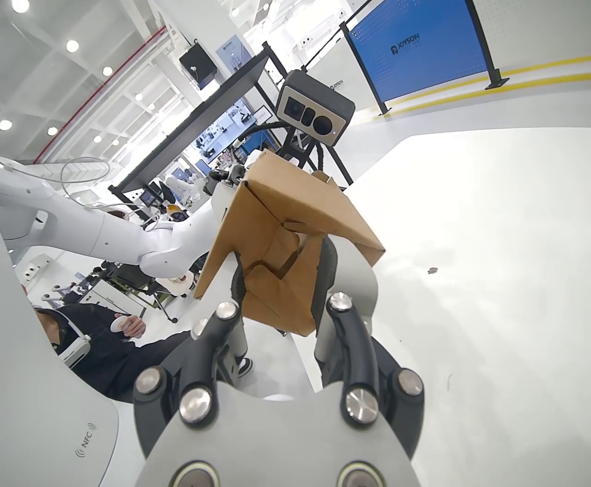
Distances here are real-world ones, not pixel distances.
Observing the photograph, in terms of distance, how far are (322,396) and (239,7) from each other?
548.4 centimetres

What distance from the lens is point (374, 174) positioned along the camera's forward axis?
634 mm

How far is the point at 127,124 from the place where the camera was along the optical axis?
168.20 inches

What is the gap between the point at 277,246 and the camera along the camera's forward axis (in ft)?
0.467

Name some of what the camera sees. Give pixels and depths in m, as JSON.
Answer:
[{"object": "carton", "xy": [296, 213], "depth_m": 0.123}]

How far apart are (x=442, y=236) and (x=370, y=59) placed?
3.405m

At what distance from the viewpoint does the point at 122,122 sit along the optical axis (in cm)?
422.8

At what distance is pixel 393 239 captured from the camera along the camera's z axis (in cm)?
41.9

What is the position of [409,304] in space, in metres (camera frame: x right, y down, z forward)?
(0.170, 0.088, 0.315)

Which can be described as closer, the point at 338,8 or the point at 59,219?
the point at 59,219

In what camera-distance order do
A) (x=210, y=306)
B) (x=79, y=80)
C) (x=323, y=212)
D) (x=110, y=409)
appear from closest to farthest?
(x=210, y=306)
(x=323, y=212)
(x=110, y=409)
(x=79, y=80)

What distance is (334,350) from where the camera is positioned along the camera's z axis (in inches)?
3.10

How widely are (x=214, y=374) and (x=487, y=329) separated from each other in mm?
302

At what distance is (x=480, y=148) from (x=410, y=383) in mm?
565

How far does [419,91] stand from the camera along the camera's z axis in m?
2.577

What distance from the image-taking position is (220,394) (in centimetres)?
6.1

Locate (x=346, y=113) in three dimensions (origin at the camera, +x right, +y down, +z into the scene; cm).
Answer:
(5.1, -11.7, 19.7)

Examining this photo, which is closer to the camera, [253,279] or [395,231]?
[253,279]
